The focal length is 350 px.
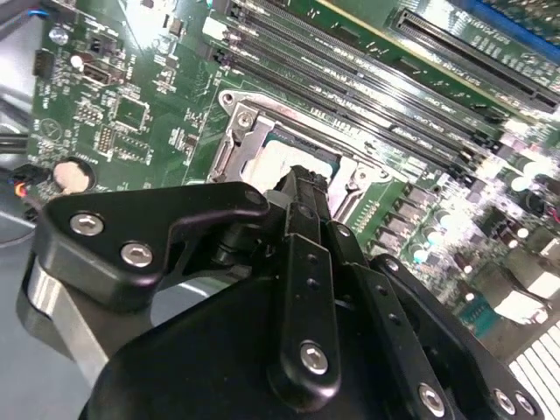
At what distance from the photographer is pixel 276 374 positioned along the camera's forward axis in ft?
0.20

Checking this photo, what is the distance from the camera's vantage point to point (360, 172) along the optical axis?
18.8 cm

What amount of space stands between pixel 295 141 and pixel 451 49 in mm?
85

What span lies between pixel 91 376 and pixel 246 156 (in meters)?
0.14

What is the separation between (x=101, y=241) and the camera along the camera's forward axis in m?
0.07

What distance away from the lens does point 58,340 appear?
7.5 centimetres

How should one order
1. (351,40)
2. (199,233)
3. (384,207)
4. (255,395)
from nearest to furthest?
(255,395), (199,233), (351,40), (384,207)

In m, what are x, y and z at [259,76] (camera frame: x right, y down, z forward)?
(-0.009, -0.066, 0.173)

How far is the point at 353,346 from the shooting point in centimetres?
7.9

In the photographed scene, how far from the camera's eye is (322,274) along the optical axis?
88 mm

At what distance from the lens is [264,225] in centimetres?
10.8

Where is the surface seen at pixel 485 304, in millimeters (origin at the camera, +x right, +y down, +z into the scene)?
(134, 63, 223)

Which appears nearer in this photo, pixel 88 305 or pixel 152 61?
pixel 88 305

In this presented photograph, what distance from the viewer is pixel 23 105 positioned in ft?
0.67

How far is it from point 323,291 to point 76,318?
0.169ft

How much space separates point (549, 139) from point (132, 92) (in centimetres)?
22.1

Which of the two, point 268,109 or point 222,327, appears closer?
point 222,327

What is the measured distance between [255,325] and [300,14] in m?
0.14

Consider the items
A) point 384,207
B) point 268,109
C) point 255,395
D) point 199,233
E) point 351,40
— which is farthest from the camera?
point 384,207

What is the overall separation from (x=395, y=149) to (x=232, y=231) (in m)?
0.12

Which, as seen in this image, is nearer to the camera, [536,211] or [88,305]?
[88,305]

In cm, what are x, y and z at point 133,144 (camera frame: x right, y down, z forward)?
(-8.1, -3.6, 19.4)

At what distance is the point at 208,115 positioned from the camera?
0.605 ft
